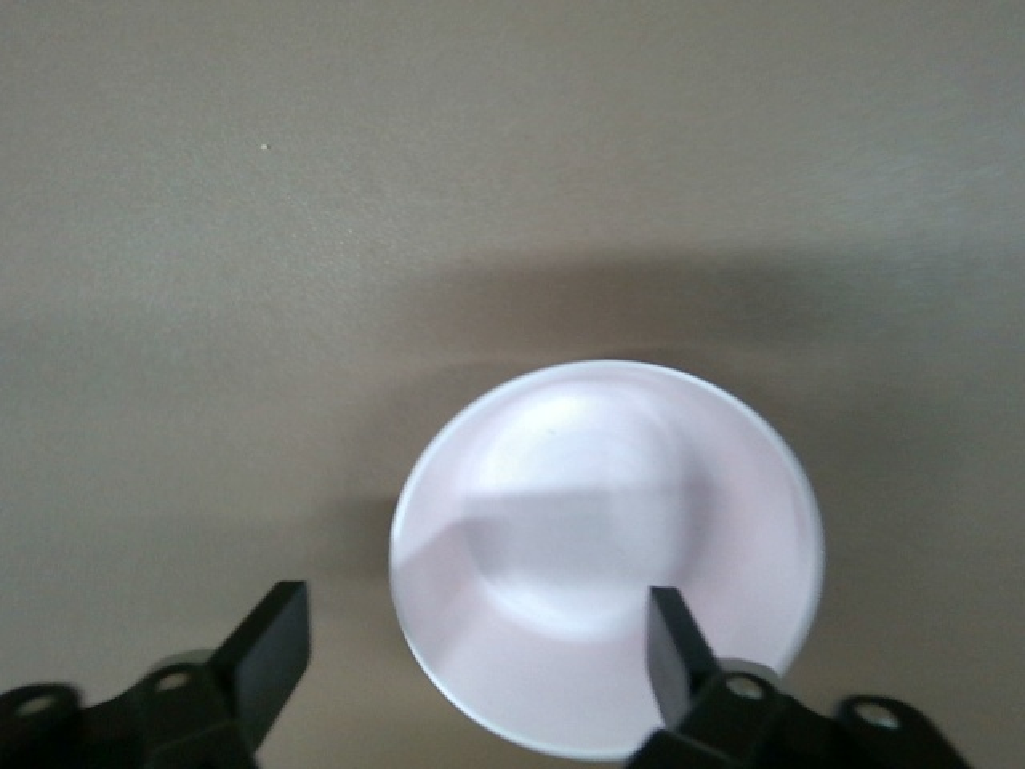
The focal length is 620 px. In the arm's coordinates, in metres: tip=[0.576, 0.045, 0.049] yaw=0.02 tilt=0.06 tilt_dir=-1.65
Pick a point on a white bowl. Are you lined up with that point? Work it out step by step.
White bowl: pixel (596, 481)
Spot straight below the gripper: (487, 557)
Offset right in the image ≈ 0.037 m
Offset up in the image ≈ 0.025 m
Image right, in the arm's axes = (cos(yaw), sin(yaw)) = (cos(0.02), sin(0.02)) = (1.000, 0.020)
Image up, in the arm's axes = (-sin(yaw), cos(yaw)) = (-0.020, 1.000)
Move = offset right × image right + offset up × image up = 0.037 × (1.000, 0.020) + 0.025 × (-0.020, 1.000) = (0.036, 0.026) m
Goal = tip + move = (0.576, 0.045) + (0.036, 0.026) = (0.612, 0.071) m
Distance to move = √(0.036² + 0.026²) = 0.044 m
Lined up (within 0.02 m)? 0.044 ≥ 0.02, so no
